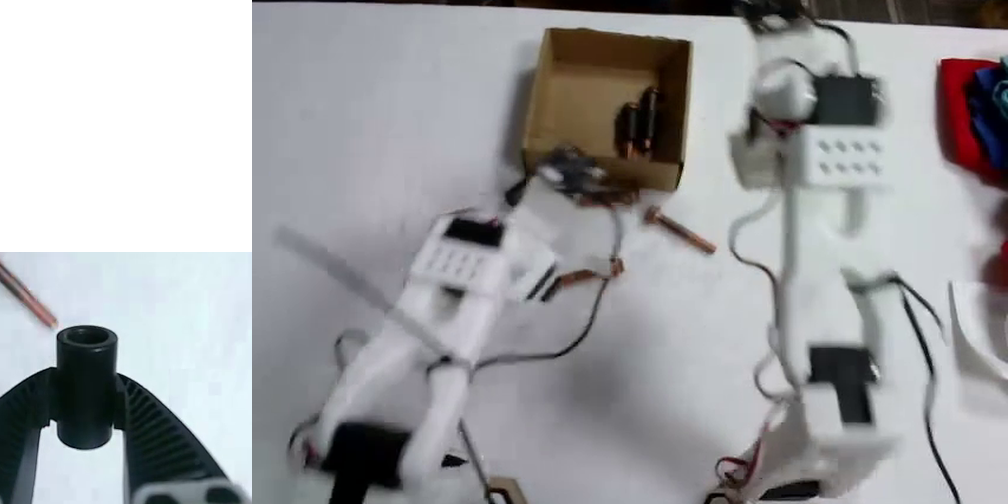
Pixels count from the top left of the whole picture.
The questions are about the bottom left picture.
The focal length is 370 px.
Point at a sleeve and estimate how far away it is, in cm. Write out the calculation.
Pixel: (86, 371)
Opposite edges: (87, 325), (87, 450)
Apparent size = 450 - 325 = 125 px
Physical size ≈ 4.4 cm
Depth = focal length * physical size / apparent size = 370 * 4.4 / 125 = 13.0 cm
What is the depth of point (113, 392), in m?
0.13
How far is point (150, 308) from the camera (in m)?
0.25
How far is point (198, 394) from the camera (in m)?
0.26
